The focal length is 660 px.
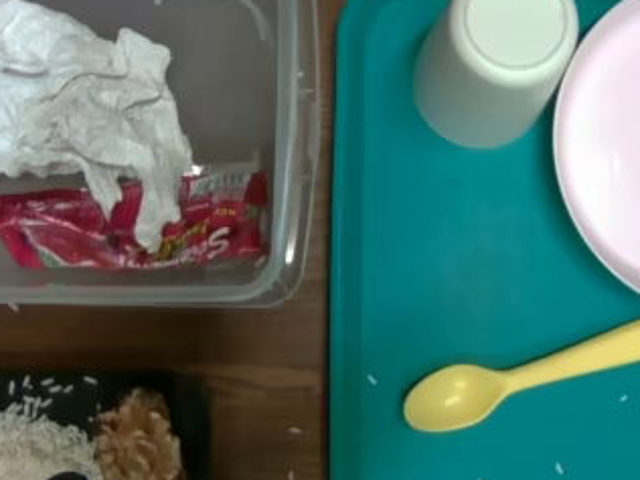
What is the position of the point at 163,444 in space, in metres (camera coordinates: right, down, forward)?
(-0.078, 0.103, 0.339)

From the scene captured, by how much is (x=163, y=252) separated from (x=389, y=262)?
0.386ft

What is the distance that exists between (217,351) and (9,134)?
0.146 meters

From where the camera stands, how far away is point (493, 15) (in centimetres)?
27.7

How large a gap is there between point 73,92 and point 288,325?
0.154 m

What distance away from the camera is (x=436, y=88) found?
0.326 meters

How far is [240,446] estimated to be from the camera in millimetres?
358

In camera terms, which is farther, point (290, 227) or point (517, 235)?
point (517, 235)

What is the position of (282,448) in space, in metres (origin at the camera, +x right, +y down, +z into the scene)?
(-0.019, 0.113, 0.357)

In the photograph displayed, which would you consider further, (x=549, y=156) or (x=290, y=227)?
(x=549, y=156)

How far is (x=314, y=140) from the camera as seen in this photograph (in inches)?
14.07

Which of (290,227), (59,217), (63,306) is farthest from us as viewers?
(63,306)

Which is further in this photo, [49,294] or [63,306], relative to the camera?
[63,306]

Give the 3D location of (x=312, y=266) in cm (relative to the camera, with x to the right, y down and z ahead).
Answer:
(-0.3, 1.5, 36.3)

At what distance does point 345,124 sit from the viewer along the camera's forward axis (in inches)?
14.04

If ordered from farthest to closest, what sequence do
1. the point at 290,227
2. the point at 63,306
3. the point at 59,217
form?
the point at 63,306 → the point at 59,217 → the point at 290,227

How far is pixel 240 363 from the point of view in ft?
1.186

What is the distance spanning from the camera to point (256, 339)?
36.2cm

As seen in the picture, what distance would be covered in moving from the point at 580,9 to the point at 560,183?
0.104m

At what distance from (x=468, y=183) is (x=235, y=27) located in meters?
0.150

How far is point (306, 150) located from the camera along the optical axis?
0.357 metres

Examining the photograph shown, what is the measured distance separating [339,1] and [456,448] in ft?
0.834

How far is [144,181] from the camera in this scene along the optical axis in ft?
1.100
